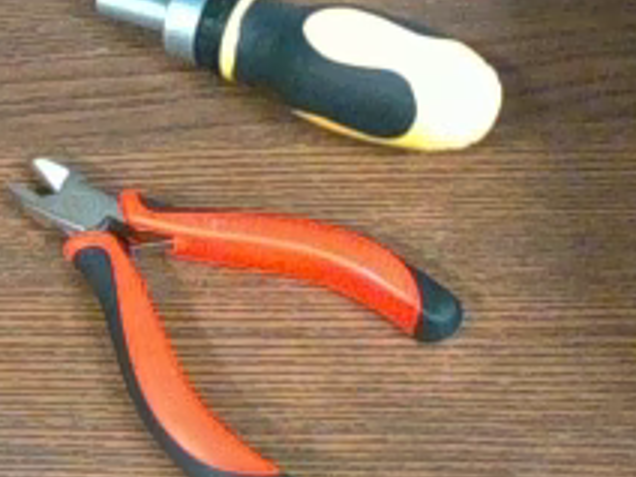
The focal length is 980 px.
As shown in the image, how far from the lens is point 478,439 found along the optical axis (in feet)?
0.720

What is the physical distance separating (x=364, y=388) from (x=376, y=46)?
3.16 inches

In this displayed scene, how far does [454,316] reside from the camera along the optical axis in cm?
22.7

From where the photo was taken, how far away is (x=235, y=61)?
256mm

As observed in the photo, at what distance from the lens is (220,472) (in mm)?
197

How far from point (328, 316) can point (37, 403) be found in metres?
0.070

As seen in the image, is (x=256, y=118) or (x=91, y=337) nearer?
(x=91, y=337)

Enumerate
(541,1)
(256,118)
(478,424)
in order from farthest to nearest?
(541,1), (256,118), (478,424)

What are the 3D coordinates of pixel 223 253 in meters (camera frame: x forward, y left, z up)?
(0.232, 0.023, -0.004)

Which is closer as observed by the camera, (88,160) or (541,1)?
(88,160)

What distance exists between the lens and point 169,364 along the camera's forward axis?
208 millimetres

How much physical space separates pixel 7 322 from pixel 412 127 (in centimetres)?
10.6

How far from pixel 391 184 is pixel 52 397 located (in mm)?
100

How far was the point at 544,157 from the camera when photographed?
0.869 ft

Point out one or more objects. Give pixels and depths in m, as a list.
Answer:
- screwdriver [328,55]: 0.242 m
- red cutters [151,361]: 0.208 m

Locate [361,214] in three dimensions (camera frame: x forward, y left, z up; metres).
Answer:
(0.250, -0.009, 0.006)

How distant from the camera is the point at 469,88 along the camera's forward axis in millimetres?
241

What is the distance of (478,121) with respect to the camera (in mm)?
243
